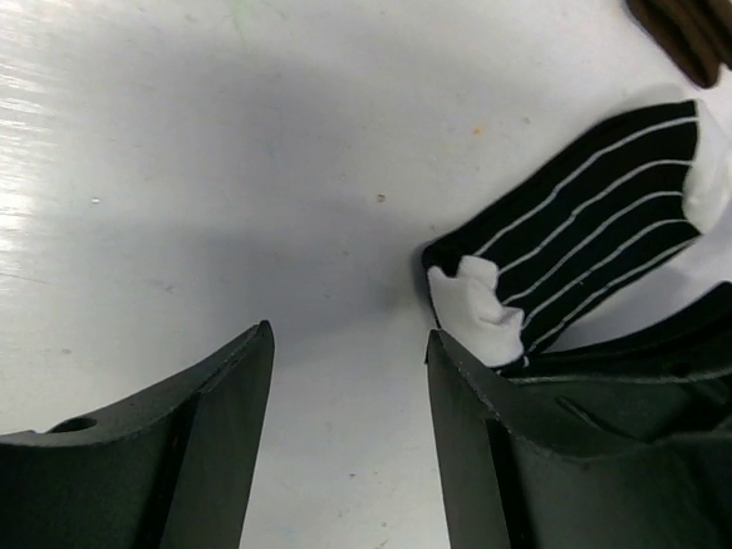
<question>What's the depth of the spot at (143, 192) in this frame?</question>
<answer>About 5.5in</answer>
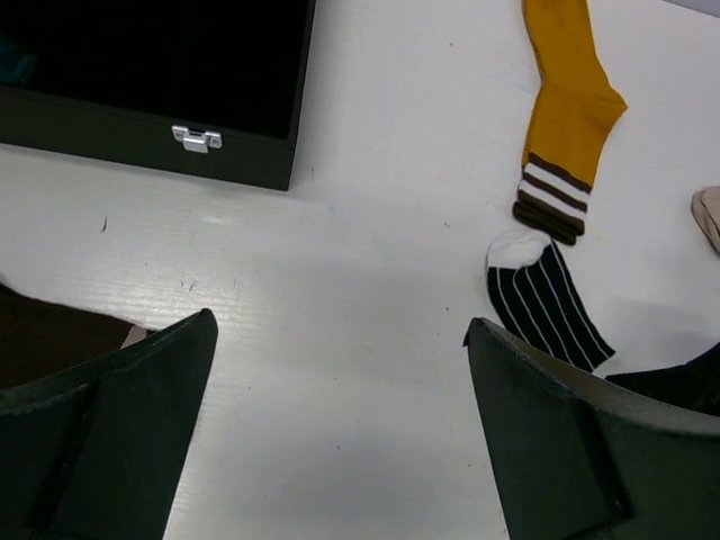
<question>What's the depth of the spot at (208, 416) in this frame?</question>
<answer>About 12.4in</answer>
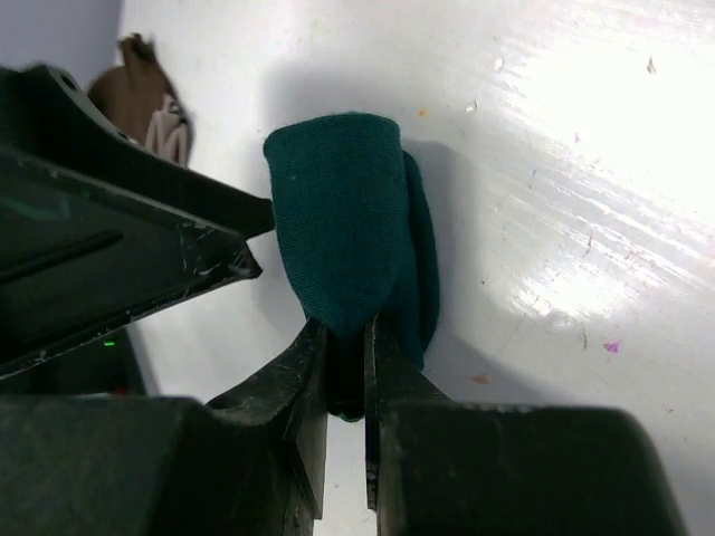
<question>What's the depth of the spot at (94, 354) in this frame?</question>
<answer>About 17.5in</answer>
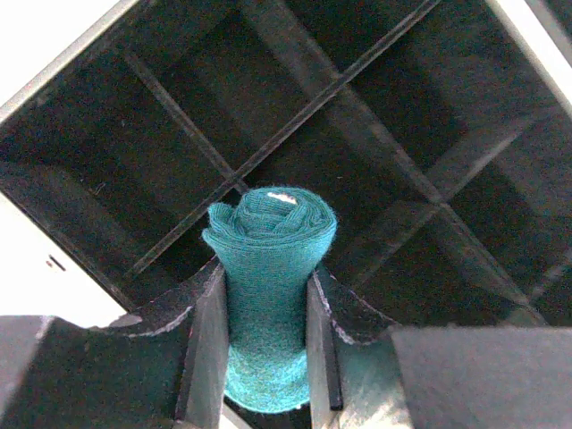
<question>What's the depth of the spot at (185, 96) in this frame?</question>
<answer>About 8.8in</answer>
